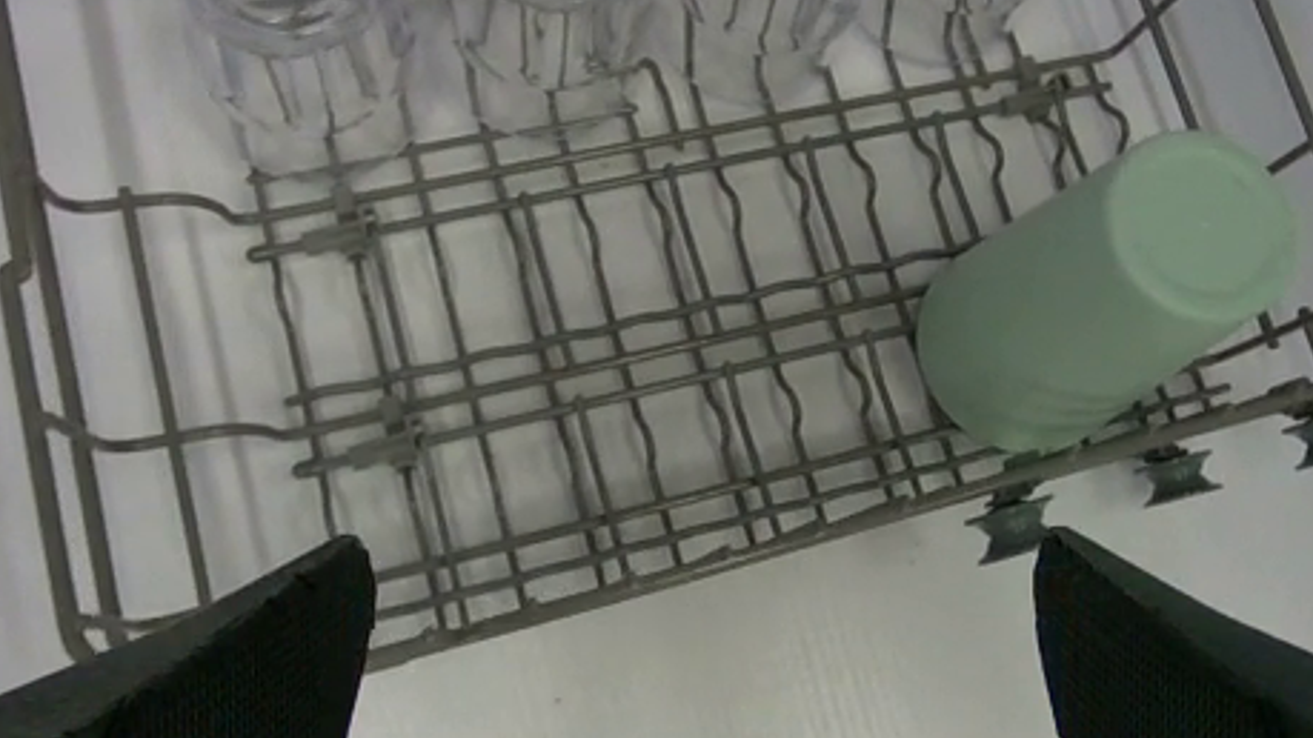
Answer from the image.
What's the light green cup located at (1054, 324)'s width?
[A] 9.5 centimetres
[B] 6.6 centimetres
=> [B]
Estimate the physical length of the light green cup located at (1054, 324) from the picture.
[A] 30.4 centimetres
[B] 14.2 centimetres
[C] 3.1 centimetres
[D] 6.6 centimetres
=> [B]
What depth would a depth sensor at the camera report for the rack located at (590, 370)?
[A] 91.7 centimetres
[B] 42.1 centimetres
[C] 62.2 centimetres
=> [B]
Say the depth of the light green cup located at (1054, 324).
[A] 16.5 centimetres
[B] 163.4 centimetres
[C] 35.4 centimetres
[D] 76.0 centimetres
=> [C]
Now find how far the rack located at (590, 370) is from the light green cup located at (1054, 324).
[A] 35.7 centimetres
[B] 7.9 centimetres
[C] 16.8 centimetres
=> [C]
